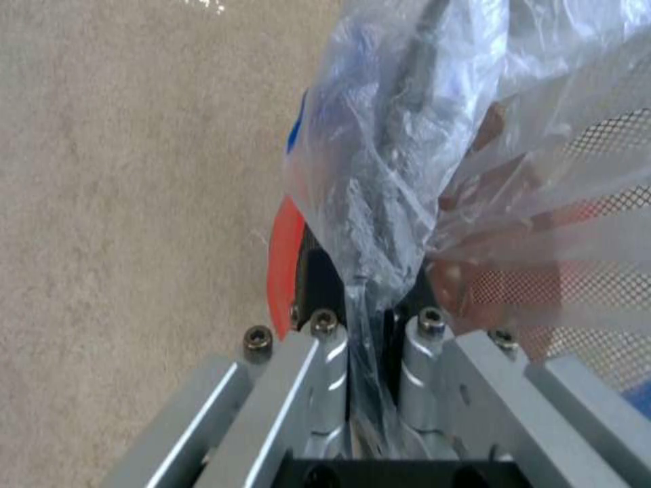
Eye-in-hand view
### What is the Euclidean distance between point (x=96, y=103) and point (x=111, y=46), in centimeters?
I'd say 5.2 cm.

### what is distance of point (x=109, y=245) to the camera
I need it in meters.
Point (x=109, y=245) sits about 0.373 m away.

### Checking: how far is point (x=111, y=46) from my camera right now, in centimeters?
Depth: 37.3 cm.

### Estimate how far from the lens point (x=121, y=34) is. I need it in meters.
Estimated at 0.376 m.

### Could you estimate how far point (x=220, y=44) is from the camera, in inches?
Close to 15.9 in.

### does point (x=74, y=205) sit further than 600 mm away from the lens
No

